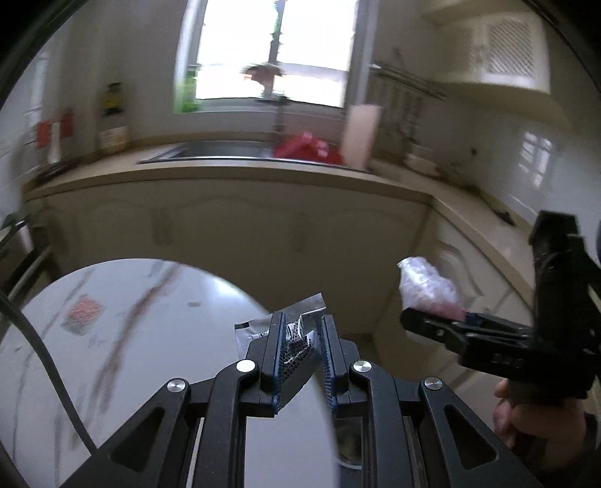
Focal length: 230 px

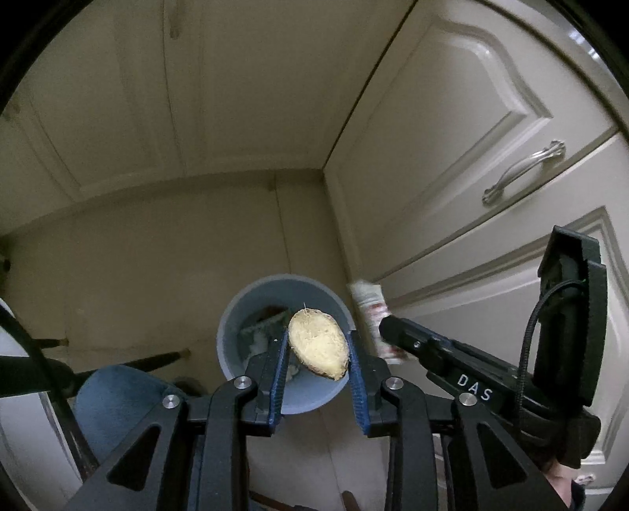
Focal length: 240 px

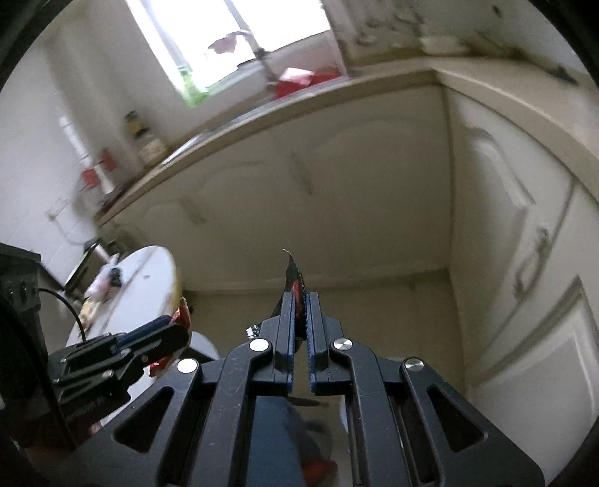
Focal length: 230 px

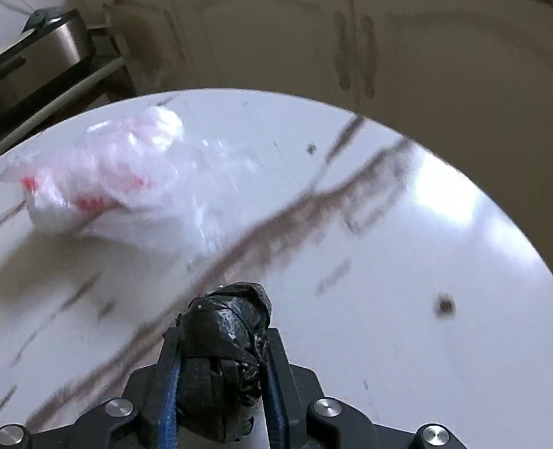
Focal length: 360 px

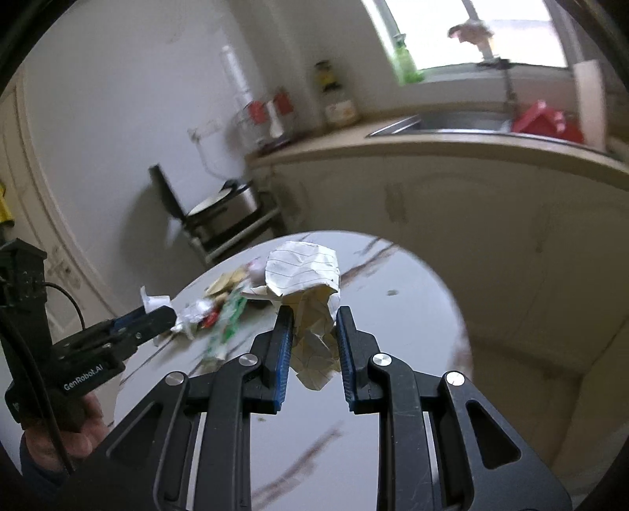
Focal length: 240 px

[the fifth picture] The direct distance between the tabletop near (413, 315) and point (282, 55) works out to 1.341 m.
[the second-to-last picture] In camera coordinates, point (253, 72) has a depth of 0.645 m.
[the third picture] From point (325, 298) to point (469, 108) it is 0.843 m.
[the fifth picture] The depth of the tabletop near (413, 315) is 0.248 m.
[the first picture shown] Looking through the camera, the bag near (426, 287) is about 0.166 m away.
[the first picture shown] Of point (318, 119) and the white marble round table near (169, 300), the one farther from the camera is point (318, 119).
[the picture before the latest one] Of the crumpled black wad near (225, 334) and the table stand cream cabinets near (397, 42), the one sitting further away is the table stand cream cabinets.
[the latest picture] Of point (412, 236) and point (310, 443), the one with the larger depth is point (412, 236).
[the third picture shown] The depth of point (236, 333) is 0.985 m.
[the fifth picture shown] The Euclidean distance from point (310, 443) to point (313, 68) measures 1.427 m.
